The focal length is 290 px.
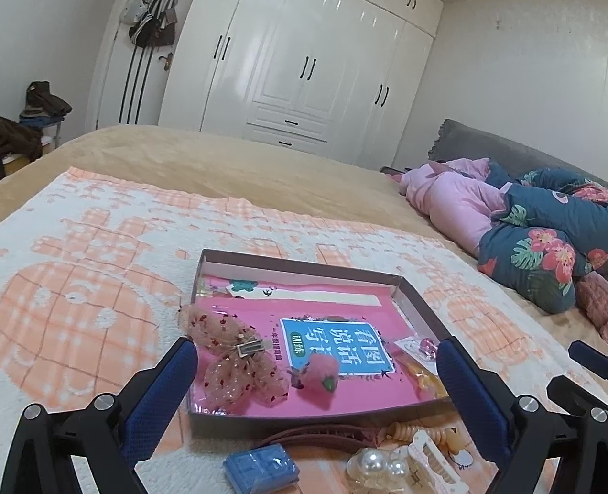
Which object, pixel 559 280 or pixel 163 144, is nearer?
pixel 559 280

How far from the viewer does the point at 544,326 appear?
1.676ft

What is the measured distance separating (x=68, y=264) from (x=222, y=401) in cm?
26.5

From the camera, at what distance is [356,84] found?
2488mm

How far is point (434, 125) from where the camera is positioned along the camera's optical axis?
240.5 cm

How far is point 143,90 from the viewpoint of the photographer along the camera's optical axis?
7.893ft

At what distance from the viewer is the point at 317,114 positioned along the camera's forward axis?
8.386 feet

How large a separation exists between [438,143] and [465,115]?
1.354ft

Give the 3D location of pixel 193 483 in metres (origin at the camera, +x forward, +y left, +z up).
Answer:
(0.138, 0.076, -0.155)

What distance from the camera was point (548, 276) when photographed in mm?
562

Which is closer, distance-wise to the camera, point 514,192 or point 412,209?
point 514,192

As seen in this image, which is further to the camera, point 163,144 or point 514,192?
point 163,144

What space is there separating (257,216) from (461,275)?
0.482 m

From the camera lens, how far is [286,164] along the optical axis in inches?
47.73

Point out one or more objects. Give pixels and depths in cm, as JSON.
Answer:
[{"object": "pearl clip", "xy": [374, 465], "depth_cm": 16.2}, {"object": "shallow brown box", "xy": [296, 267], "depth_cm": 39.3}, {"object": "dotted bow clip", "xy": [233, 363], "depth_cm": 20.9}, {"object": "orange-and-white blanket", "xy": [76, 301], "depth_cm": 23.8}, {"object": "small blue box", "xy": [261, 470], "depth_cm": 14.5}, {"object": "fluffy pink strawberry clip", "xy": [320, 377], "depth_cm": 23.4}]

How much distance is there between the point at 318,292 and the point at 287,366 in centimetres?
14.4

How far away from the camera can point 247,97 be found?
7.646 ft

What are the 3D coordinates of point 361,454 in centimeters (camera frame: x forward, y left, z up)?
(17.0, -4.0, -14.8)
